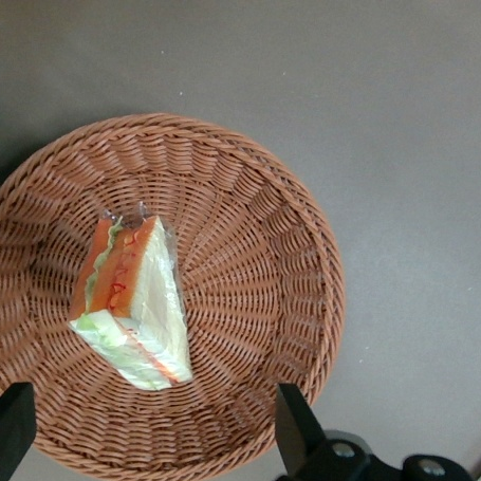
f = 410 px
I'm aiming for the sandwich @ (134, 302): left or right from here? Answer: Left
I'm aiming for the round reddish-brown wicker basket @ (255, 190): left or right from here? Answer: Right
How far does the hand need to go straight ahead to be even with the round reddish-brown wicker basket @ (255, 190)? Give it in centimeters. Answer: 17.3 centimeters
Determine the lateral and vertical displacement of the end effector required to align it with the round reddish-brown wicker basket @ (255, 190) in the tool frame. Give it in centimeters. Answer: 6.5 centimeters right and 7.9 centimeters up
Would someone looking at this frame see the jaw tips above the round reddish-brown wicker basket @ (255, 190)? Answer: No
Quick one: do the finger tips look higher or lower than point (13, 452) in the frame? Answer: Higher
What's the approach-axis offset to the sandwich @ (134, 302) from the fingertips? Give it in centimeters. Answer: 7.8 centimeters
